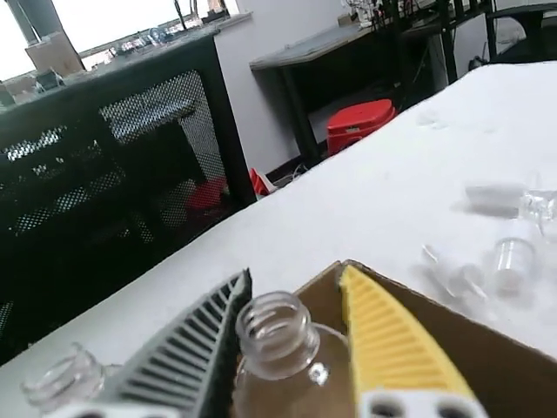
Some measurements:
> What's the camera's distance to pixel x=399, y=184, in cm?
Around 38.4 cm
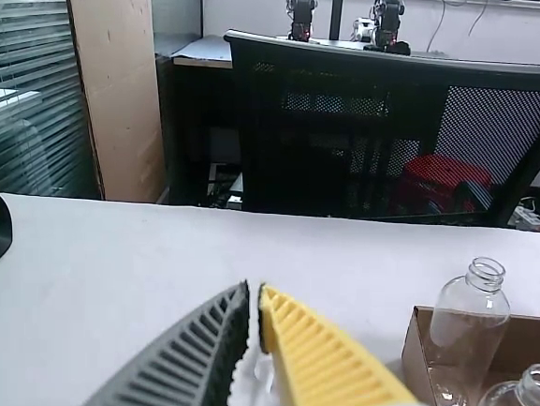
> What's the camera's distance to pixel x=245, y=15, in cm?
Around 224.4 cm
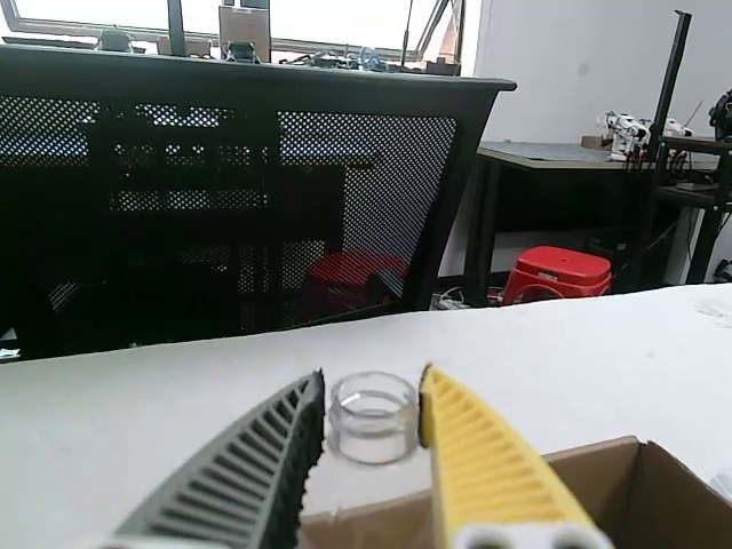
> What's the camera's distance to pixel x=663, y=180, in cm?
Around 175.9 cm
